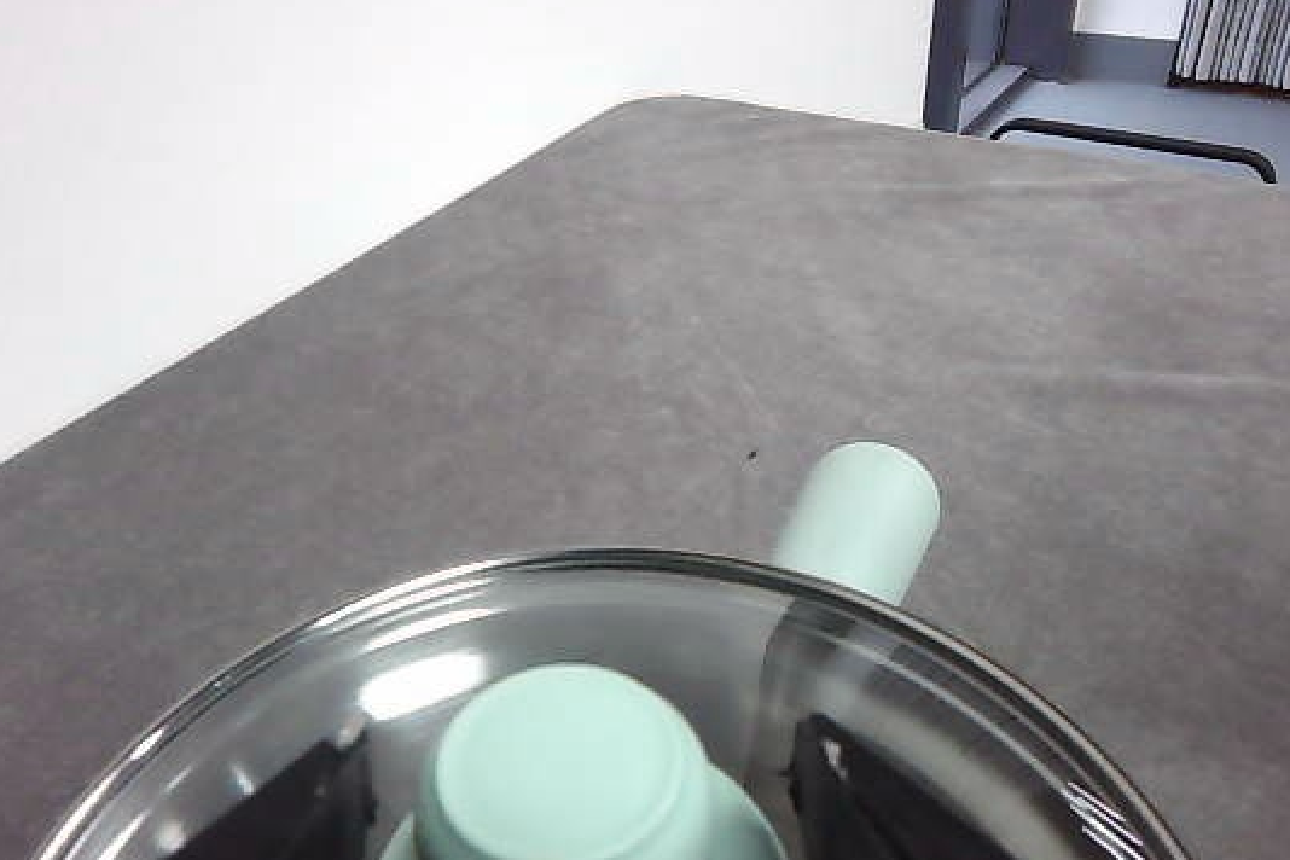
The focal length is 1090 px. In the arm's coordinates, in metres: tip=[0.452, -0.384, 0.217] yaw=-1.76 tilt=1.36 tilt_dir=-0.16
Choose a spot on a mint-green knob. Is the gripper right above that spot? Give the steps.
Mint-green knob: at (578, 839)
Spot straight below the gripper: (592, 755)
Offset right in the picture ~ 0.000 m
Offset up in the picture ~ -0.015 m
Picture right, in the arm's axes = (cos(yaw), sin(yaw)) = (cos(-1.76), sin(-1.76)) = (-0.188, -0.982)
Picture up, in the arm's axes = (-sin(yaw), cos(yaw)) = (0.982, -0.188)
Move = offset right * picture right + offset up * picture up = 0.000 * (-0.188, -0.982) + (-0.015) * (0.982, -0.188) = (-0.015, 0.003) m
Target = tip + move = (0.452, -0.384) + (-0.015, 0.003) = (0.437, -0.381) m
Distance to move = sqrt((-0.015)**2 + 0.003**2) = 0.015 m
Lined up (within 0.02 m)? 0.015 < 0.02, so yes
